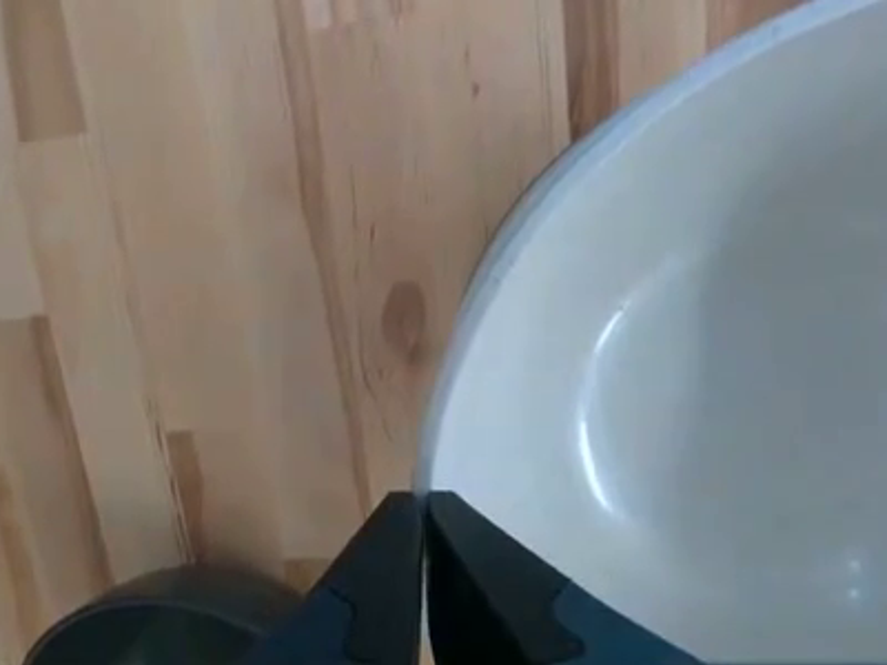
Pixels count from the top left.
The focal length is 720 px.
Measured against the claw, the white bowl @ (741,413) lies right.
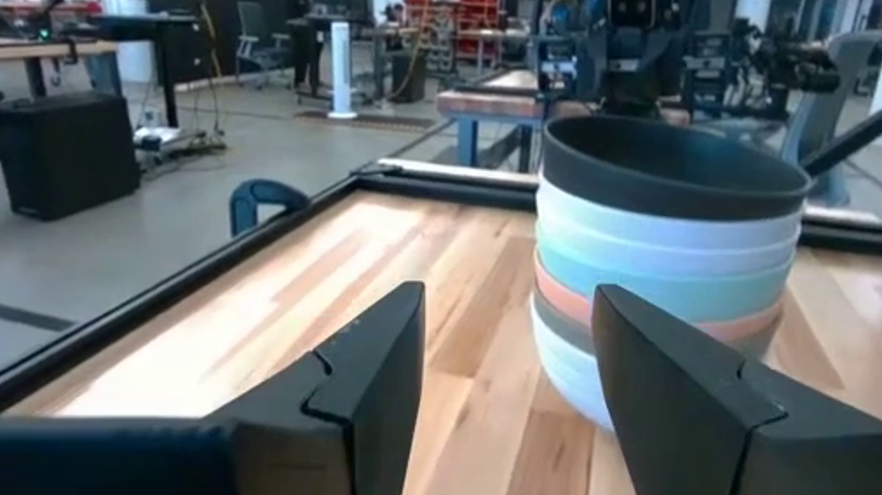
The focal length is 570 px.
Measured against the claw, the black bowl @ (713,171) lies right.
